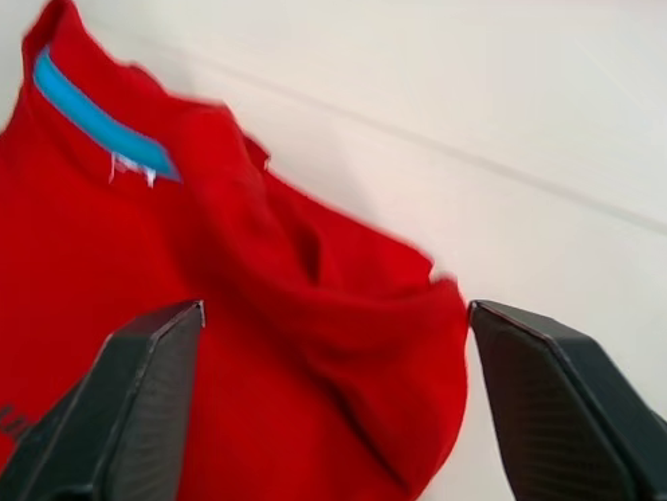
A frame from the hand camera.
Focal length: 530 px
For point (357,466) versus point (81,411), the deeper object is point (357,466).
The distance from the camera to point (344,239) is 16.6 cm.
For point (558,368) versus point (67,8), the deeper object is point (67,8).
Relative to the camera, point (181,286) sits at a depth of 15.6 cm.
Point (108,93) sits 18.4 cm from the camera.
